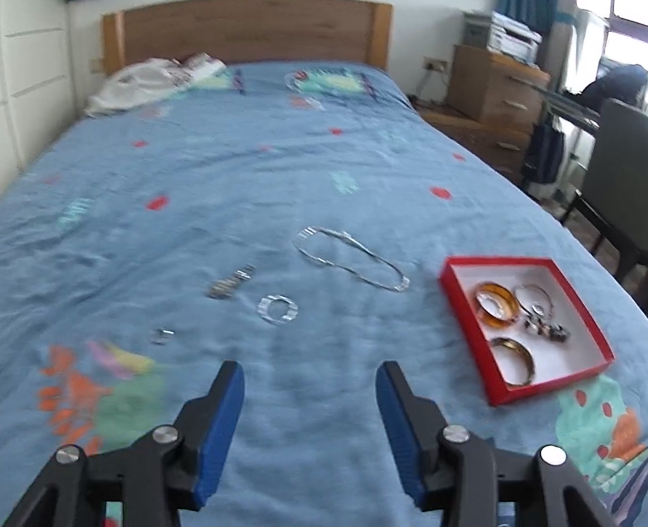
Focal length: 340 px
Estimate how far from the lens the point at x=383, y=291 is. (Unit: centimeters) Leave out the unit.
42.1
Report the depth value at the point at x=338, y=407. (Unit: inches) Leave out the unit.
12.0
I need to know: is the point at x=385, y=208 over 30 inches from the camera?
Nope
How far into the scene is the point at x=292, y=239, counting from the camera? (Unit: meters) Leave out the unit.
0.487
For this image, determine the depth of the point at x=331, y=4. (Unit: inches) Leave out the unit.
56.6
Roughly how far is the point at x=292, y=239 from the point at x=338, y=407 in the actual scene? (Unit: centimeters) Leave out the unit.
25.6
